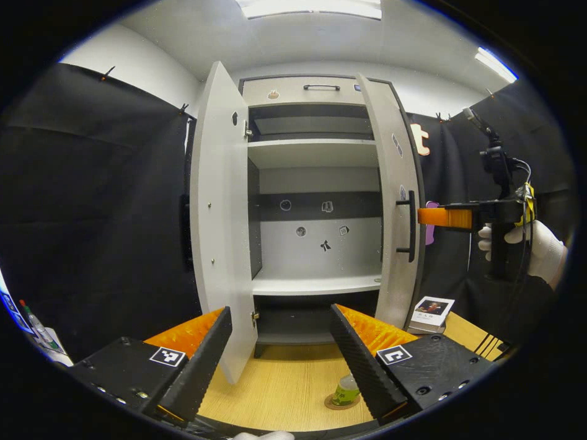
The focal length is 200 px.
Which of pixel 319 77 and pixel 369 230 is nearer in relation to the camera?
pixel 319 77

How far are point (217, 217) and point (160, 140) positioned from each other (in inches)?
34.40

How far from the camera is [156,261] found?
31.77 inches

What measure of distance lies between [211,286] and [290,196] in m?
0.54

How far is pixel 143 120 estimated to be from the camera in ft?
2.11

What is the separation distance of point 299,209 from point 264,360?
674 mm

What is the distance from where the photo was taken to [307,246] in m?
0.77

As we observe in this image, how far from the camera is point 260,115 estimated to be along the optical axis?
559mm

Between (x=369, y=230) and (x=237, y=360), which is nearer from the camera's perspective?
(x=237, y=360)

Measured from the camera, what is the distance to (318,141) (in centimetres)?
49.7

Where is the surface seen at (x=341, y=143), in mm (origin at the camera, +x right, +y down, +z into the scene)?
(131, -236, 499)

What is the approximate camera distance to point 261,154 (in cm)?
57.4

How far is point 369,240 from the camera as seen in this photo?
768 millimetres

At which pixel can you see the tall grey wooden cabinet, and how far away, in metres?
(312, 182), 0.754 metres

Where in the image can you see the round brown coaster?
[330, 405]

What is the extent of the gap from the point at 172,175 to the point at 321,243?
874 millimetres

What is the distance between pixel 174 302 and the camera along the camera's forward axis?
0.88 metres

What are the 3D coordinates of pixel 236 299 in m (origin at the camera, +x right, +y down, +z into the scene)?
(-0.117, 0.186, 0.375)

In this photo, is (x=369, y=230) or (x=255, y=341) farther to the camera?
(x=369, y=230)
